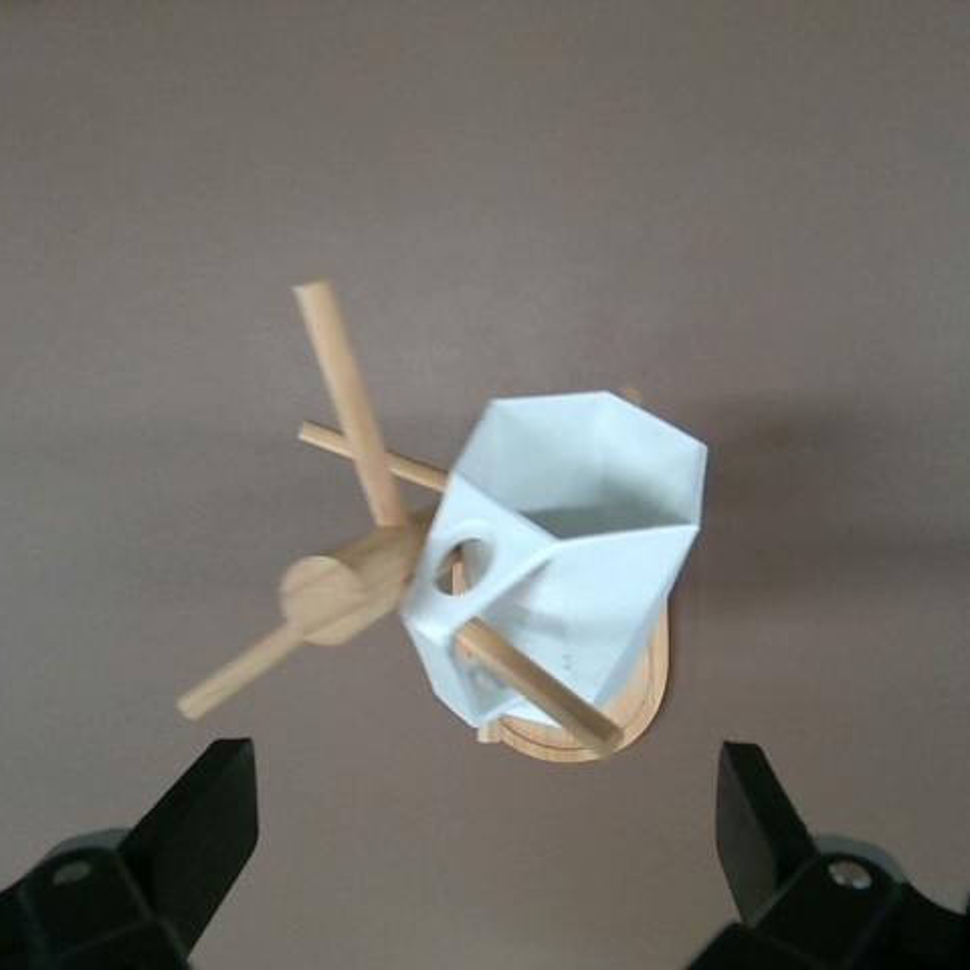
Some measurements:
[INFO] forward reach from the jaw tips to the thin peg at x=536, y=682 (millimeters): 49
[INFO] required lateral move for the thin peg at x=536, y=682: right
